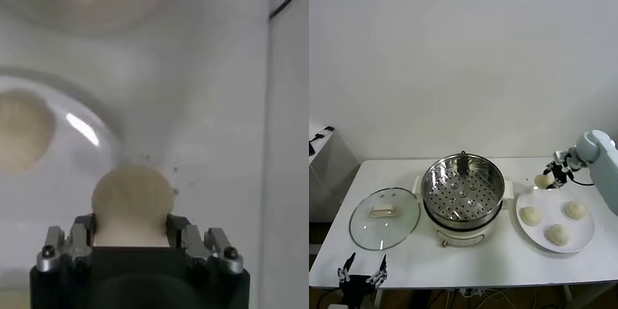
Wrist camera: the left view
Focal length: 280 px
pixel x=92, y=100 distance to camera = 34 cm
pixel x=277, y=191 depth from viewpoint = 39 cm
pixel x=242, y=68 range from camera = 40 cm
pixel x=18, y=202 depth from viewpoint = 32 cm
